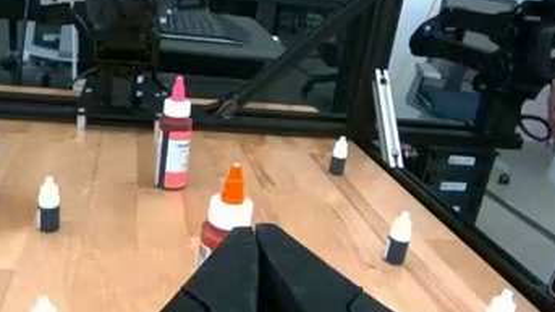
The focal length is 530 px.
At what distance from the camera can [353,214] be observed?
0.584 m

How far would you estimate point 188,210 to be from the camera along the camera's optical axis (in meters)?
0.524

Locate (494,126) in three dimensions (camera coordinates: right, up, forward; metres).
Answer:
(0.355, 0.048, 0.922)

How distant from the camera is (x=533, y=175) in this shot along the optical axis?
3.163 meters

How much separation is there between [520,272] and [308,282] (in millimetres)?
506

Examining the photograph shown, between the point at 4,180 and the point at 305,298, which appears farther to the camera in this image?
the point at 4,180

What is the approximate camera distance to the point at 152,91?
0.734 metres

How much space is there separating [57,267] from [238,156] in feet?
1.107

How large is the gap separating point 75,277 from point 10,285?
4.7 cm

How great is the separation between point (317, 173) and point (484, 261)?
0.730 feet

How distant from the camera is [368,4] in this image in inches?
30.71

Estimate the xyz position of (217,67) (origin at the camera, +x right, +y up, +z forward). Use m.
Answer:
(-0.131, 0.191, 1.118)

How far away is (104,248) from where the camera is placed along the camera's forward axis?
432 mm

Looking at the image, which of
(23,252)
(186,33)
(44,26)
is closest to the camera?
(23,252)

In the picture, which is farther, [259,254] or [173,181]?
[173,181]

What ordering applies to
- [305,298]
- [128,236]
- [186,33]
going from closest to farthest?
[305,298] < [128,236] < [186,33]

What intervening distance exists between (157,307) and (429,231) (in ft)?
1.053

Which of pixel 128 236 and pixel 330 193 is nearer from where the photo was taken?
pixel 128 236

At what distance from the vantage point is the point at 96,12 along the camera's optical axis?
1.717ft

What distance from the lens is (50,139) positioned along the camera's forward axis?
643mm

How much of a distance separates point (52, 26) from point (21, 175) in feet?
0.571

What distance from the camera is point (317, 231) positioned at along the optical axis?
53.0 centimetres

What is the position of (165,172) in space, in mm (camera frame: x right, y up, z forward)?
(-121, -17, 555)
